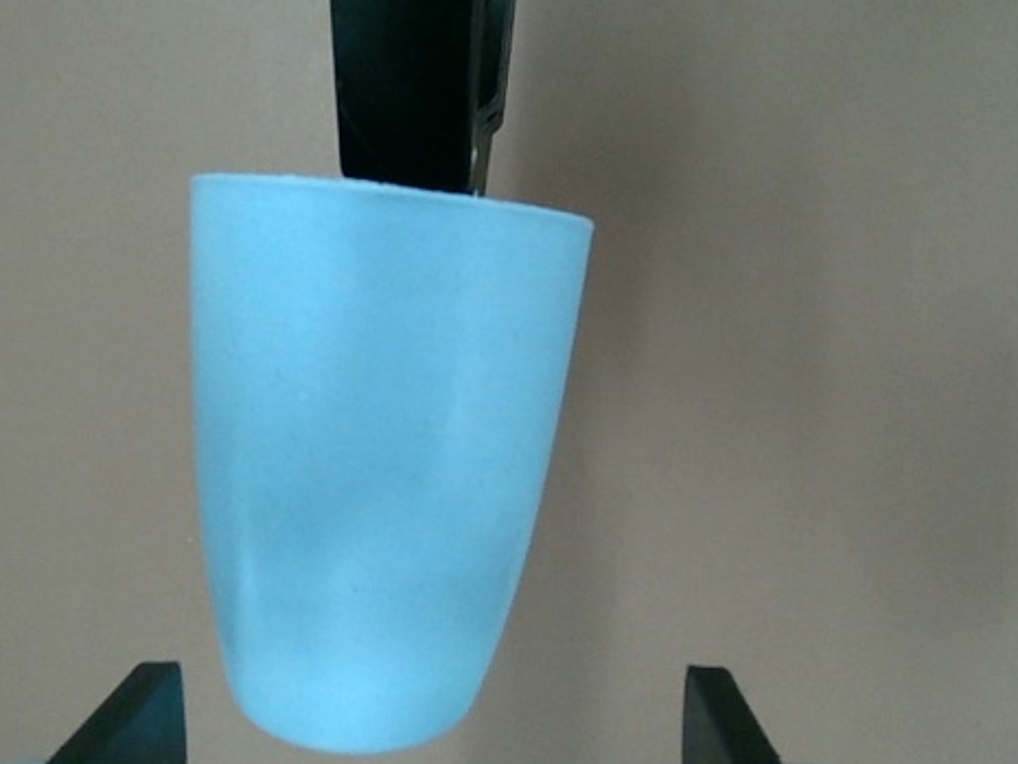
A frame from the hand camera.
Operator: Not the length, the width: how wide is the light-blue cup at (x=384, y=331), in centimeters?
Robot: 6.7cm
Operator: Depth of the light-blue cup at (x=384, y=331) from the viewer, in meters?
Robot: 0.142m
